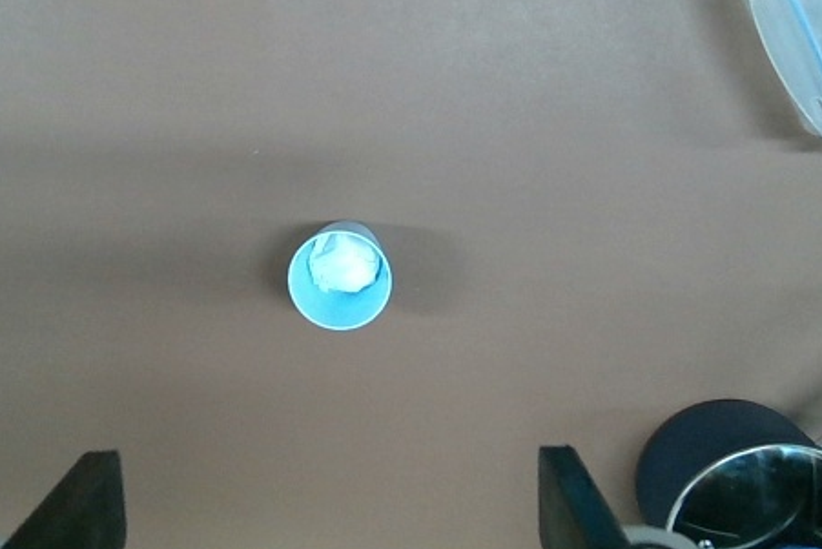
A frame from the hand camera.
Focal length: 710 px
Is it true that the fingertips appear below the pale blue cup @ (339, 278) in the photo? Yes.
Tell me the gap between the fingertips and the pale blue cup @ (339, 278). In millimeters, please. 416 mm.
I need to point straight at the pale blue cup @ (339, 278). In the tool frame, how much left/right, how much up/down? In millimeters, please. Left: 18 mm, then down: 52 mm.
